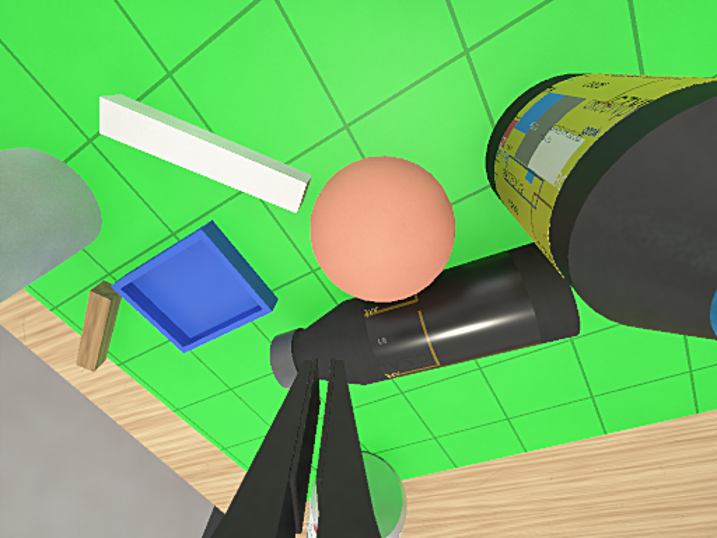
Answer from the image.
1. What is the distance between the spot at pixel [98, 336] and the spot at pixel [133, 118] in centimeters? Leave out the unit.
13.9
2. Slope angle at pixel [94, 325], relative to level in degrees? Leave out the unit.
0
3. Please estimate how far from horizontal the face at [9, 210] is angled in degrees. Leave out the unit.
89
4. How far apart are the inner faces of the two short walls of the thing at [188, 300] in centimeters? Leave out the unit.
6.1
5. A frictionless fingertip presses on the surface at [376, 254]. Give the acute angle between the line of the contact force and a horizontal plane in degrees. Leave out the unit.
81
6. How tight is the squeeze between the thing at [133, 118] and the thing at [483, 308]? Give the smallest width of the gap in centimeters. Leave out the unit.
5.0
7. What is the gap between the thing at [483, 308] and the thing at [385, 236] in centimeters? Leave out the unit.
0.6
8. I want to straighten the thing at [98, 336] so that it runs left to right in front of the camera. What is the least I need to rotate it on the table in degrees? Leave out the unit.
60
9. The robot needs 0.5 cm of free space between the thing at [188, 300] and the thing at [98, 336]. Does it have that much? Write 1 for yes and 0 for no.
1
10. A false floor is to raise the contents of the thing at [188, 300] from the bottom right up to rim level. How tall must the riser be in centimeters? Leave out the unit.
0.8
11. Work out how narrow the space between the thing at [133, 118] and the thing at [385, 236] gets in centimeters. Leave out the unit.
1.0
